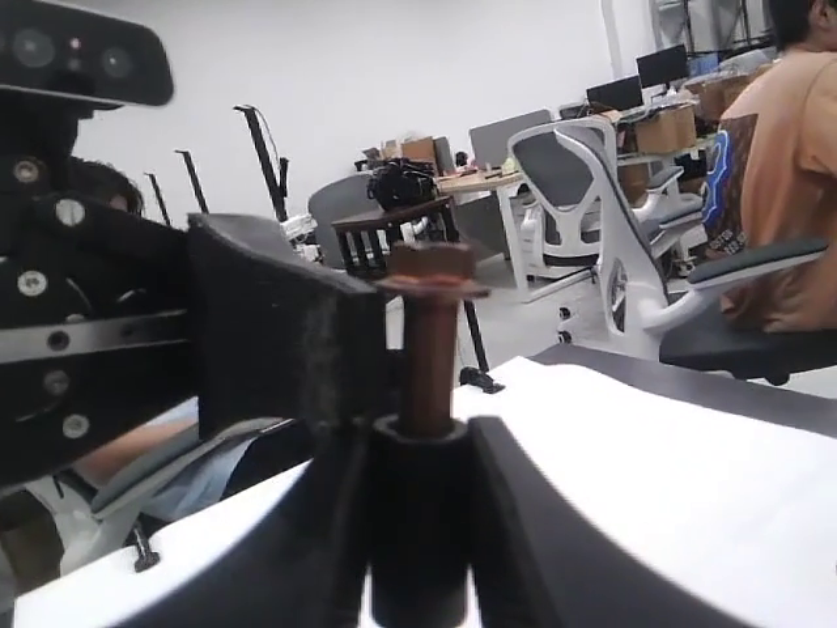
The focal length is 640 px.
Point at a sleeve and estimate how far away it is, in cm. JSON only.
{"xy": [818, 138], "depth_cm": 126.5}
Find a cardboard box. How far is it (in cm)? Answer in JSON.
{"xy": [670, 131], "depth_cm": 325.6}
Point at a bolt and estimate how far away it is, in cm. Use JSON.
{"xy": [432, 275], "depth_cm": 10.6}
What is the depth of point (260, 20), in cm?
444.3
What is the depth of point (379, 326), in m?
0.11
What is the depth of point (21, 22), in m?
0.16
